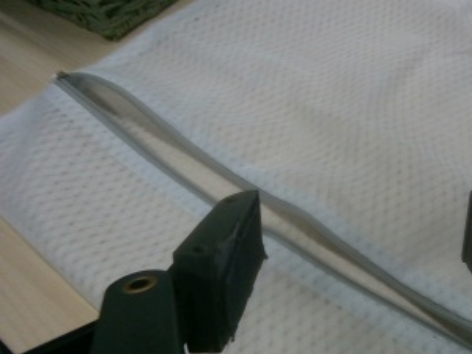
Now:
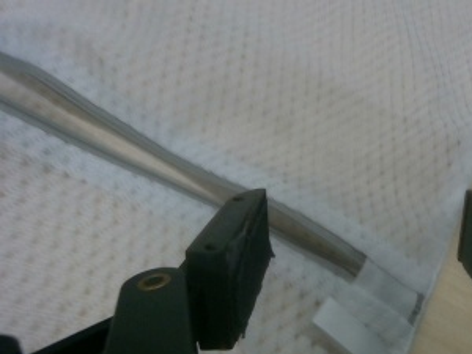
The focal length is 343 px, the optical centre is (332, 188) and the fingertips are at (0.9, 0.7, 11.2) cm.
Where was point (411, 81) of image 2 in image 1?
out of view
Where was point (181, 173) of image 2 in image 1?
[413, 305]
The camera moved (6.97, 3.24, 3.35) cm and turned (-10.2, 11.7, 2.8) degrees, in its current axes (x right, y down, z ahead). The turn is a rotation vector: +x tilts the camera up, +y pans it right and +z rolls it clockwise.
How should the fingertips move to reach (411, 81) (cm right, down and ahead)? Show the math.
Same point in image 1: out of view, so can't triangulate
Estimated depth ≈ 17.9 cm
Right of the camera = (x - centre x) × depth / focal length = (411 - 332) × 17.9 / 343 = 4.1 cm
Down from the camera = (y - centre y) × depth / focal length = (81 - 188) × 17.9 / 343 = -5.6 cm
Offset = (right, down, depth) - fingertips = (4.1, -5.6, 17.9) - (0.9, 0.7, 11.2) = (3.2, -6.3, 6.7) cm
Between the fingers? no
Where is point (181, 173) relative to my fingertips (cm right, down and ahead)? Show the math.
Same point in image 1: (413, 305)
Lens distortion: small
With the camera's turn undone = (413, 305) rotated by (10.2, -11.7, -2.8) degrees = (343, 236)
Disparity in x = 343 - 181 = 162 px
Pixels from centre = 343 - 332 = 11 px
Depth = (focal length × move right - pixels from centre × move ahead) / disparity = (343 × 6.97 - 11 × 3.35) / 162 = (2390.71 - 36.85) / 162 = 2353.86 / 162 = 14.5 cm
Right of the camera = (x - centre x) × depth / focal length = (181 - 332) × 14.5 / 343 = -6.4 cm
Down from the camera = (y - centre y) × depth / focal length = (173 - 188) × 14.5 / 343 = -0.6 cm
Offset = (right, down, depth) - fingertips = (-6.4, -0.6, 14.5) - (0.9, 0.7, 11.2) = (-7.3, -1.3, 3.3) cm
Between the fingers? no
